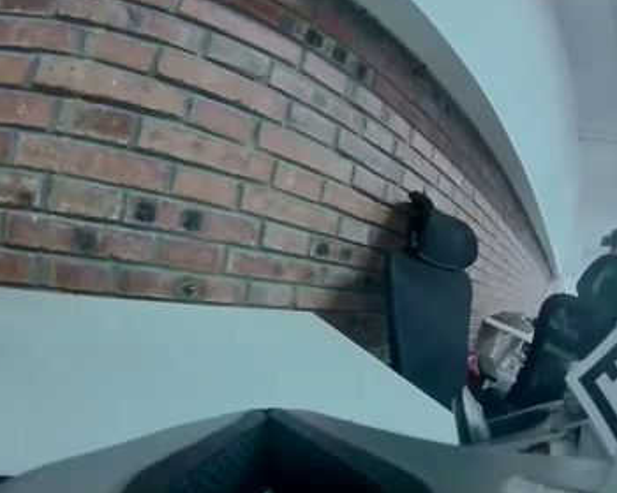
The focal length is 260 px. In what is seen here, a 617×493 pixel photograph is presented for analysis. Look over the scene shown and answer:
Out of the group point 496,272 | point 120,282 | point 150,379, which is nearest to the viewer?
point 150,379

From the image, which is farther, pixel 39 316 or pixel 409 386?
pixel 409 386

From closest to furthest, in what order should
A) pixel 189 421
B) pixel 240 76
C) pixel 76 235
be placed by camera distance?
pixel 189 421
pixel 76 235
pixel 240 76

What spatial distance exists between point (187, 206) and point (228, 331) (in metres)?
0.21

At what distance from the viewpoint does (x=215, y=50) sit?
15.09 inches

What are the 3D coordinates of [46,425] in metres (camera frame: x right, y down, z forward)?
(-0.194, 0.131, 0.113)

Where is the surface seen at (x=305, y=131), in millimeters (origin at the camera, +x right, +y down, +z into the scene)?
(-1, -226, 513)

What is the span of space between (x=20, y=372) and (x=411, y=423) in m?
0.44

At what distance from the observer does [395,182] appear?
2.285 ft

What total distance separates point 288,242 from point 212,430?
0.47 metres

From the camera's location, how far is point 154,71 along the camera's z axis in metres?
0.34

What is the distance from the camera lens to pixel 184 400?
20.9 centimetres

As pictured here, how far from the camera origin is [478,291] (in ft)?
4.15

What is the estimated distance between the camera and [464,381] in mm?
708

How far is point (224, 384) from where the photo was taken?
256 mm

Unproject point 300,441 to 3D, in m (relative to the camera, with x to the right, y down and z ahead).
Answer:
(-0.001, 0.067, 0.078)

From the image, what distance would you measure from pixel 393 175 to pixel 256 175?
38.3cm

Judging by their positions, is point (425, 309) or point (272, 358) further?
point (425, 309)

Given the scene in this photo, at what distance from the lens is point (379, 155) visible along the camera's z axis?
64.5cm

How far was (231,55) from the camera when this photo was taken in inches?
15.76

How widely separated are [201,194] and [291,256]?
0.725 feet

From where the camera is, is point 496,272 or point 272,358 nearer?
point 272,358

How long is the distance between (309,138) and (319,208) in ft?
0.47
